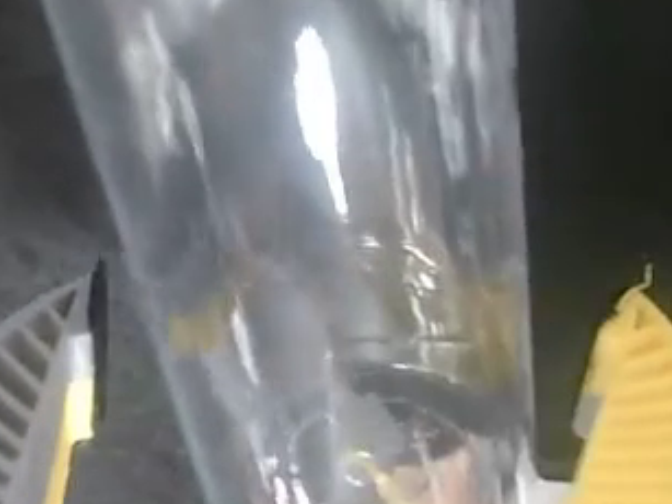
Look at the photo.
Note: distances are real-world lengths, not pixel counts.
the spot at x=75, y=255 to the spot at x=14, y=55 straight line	1.2 inches
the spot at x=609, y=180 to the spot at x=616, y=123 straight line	0.3 inches
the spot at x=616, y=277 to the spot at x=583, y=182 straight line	0.7 inches
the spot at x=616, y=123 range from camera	5.5 inches
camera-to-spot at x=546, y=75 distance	5.3 inches
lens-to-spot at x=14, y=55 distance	4.8 inches
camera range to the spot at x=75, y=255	5.4 inches
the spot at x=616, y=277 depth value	6.0 inches
